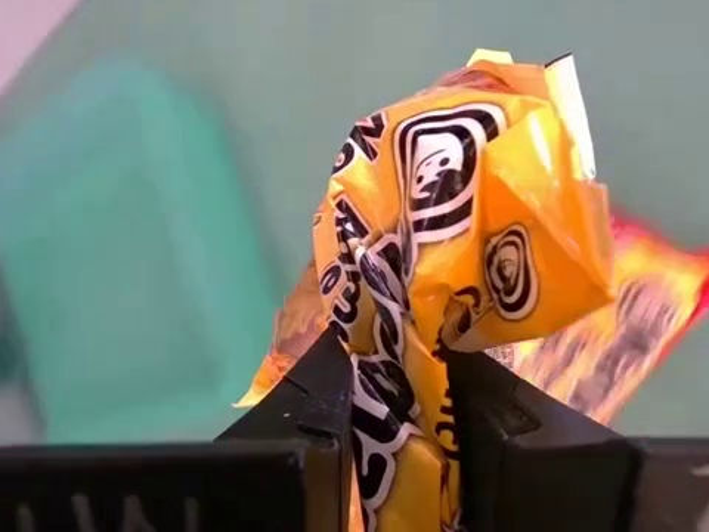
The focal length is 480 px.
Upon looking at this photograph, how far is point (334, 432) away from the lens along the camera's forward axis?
2.37 inches

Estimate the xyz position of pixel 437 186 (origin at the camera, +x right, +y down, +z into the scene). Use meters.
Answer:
(0.013, -0.012, 0.076)

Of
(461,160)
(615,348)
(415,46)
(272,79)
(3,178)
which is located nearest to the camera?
(461,160)

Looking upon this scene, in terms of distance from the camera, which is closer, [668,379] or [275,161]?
[668,379]

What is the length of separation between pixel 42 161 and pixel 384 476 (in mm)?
376

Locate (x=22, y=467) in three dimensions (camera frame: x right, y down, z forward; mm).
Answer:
(-23, 14, 34)

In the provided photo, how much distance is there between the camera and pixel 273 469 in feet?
0.113

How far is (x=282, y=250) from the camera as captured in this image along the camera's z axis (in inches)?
11.00

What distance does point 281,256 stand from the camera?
280 mm

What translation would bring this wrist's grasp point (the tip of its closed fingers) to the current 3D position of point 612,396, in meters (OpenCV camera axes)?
(0.091, 0.033, 0.079)

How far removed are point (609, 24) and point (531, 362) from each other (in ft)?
0.488

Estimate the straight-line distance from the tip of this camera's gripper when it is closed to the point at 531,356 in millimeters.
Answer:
105

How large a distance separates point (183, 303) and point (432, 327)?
0.866 feet

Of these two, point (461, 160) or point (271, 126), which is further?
point (271, 126)

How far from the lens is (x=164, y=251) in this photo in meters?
0.313

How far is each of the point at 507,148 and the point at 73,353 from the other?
37.8 cm

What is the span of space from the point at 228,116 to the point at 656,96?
223mm

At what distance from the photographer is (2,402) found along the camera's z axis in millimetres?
363

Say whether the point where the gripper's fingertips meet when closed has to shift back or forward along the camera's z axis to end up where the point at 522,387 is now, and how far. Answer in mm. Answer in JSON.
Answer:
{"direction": "back", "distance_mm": 36}

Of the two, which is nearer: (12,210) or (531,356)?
(531,356)

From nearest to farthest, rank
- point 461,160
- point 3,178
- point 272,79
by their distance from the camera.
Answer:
point 461,160
point 272,79
point 3,178

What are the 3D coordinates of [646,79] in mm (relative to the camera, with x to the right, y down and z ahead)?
(123, -79, 201)

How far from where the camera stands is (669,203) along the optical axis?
20.0 centimetres

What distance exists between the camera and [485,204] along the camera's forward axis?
75mm

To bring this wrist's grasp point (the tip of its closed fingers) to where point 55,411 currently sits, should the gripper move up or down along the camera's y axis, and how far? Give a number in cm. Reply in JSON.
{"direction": "down", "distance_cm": 9.4}

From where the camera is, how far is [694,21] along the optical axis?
193 mm
